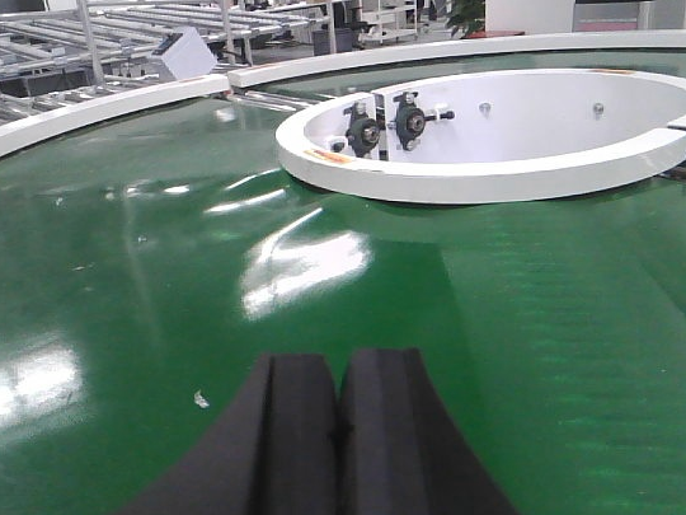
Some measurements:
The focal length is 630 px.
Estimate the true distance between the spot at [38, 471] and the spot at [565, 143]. 98.7 cm
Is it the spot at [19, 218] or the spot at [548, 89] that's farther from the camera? the spot at [548, 89]
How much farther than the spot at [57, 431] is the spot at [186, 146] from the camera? 61.9 cm
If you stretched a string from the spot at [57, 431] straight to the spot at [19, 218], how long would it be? 45.1 cm
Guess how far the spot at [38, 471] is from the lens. 34.9 cm
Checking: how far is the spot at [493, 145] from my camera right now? 115.6 cm
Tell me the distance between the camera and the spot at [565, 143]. 109.8 cm
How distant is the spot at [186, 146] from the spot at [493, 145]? 55.5 cm
